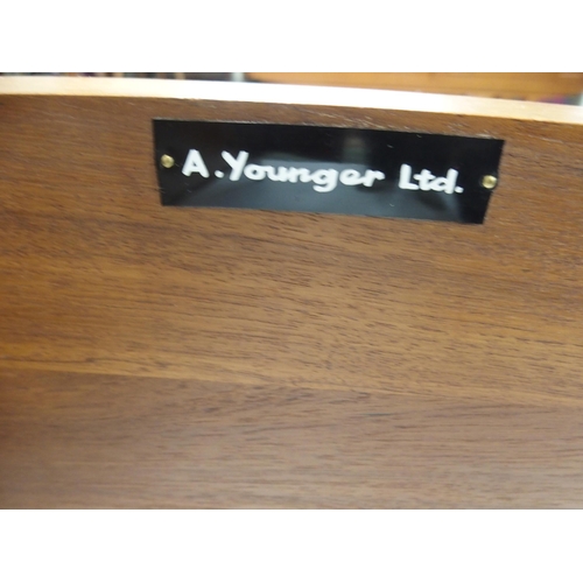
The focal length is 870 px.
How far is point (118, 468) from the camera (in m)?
0.207
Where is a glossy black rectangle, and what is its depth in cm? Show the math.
Position in the image: (325, 168)
Opposite edges: (157, 161), (497, 178)
Size in the image = sqrt((497 - 157)^2 + (178 - 161)^2) = 340 px
Physical size ≈ 6.4 cm
Distance = focal length * physical size / size in the image = 870 * 6.4 / 340 = 16.4 cm
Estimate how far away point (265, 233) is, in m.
0.173
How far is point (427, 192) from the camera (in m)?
0.167
